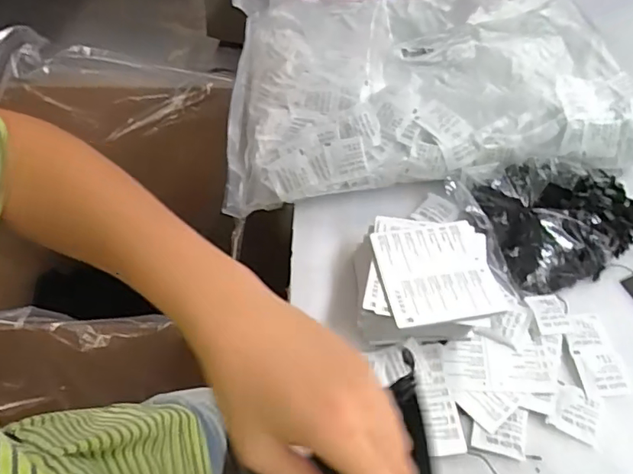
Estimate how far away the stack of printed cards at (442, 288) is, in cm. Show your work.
Opposite edges: (359, 303), (511, 303)
Real size ≈ 13.3 cm
Size in the image = 511 − 359 = 152 px
Focal length ≈ 520 px
Depth = focal length × real size / size in the image = 520 × 13.3 / 152 = 45.5 cm
